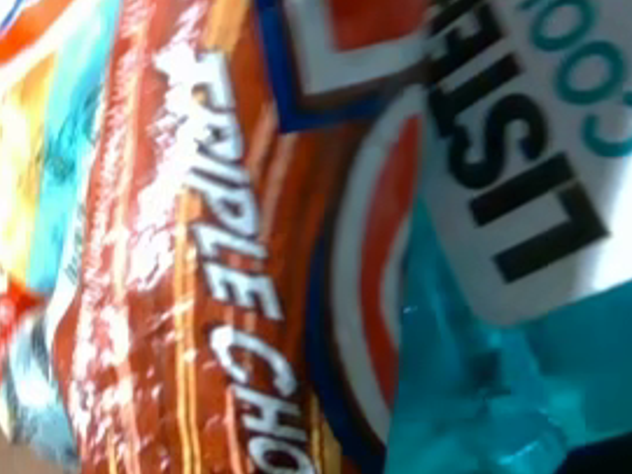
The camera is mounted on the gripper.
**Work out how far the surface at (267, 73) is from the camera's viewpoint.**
0.067 m

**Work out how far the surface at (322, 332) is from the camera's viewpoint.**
0.068 m

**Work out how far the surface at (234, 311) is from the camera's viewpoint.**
0.068 m

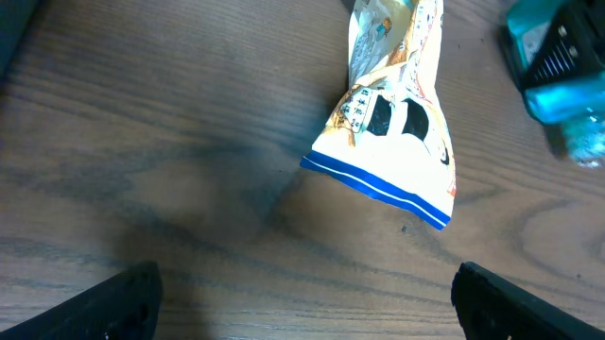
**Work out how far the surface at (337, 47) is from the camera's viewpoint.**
0.243 m

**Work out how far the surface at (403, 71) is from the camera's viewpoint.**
0.162 m

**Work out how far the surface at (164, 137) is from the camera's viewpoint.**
0.176 m

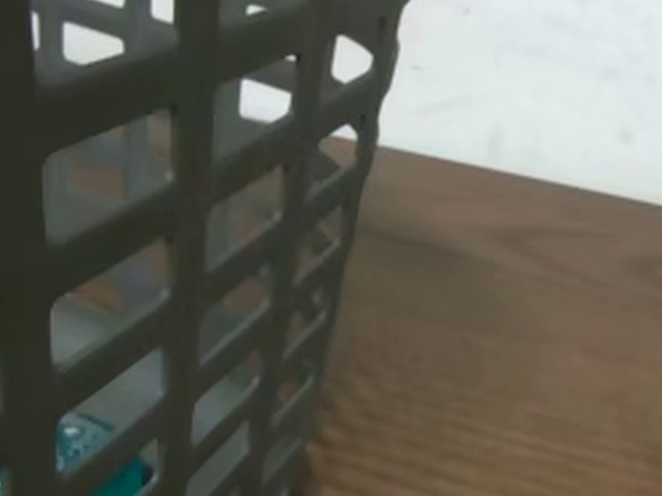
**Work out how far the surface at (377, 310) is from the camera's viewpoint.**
0.444 m

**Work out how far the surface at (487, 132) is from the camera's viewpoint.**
0.606 m

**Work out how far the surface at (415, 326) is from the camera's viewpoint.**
0.434 m

